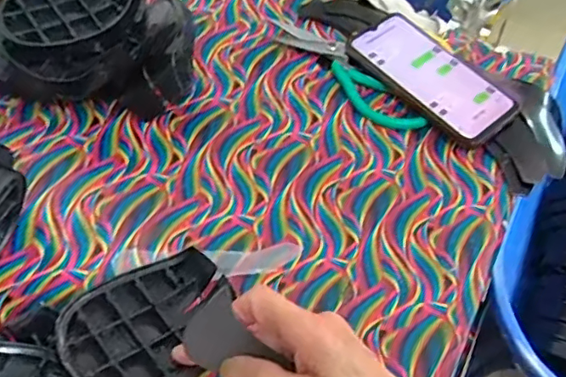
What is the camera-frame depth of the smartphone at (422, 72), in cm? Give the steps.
Edge pixels: (367, 29), (500, 129)
Actual size across the view: about 15.7 cm
Size in pixels = sqrt((500 - 367)^2 + (129 - 29)^2) = 166 px
Focal length: about 570 px
Distance from the camera = focal length * actual size / size in pixels = 570 * 15.7 / 166 = 53.9 cm
